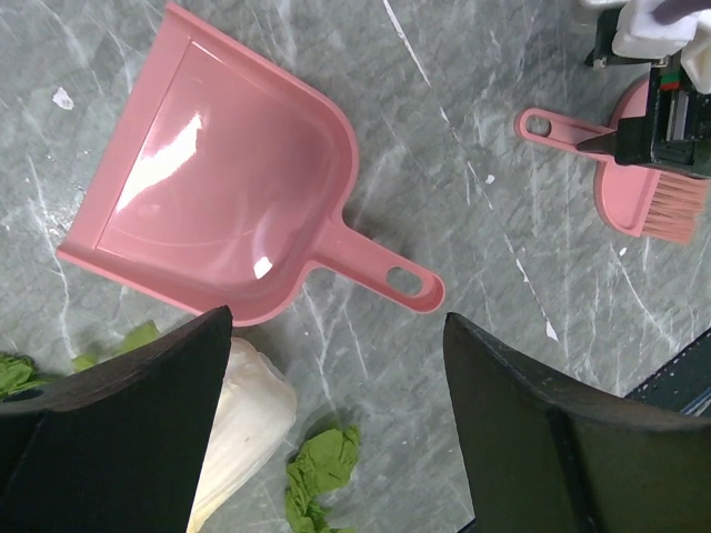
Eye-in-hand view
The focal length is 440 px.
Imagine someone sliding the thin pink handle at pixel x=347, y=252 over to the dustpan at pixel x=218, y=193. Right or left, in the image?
left
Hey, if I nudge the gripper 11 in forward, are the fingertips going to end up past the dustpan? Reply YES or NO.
YES
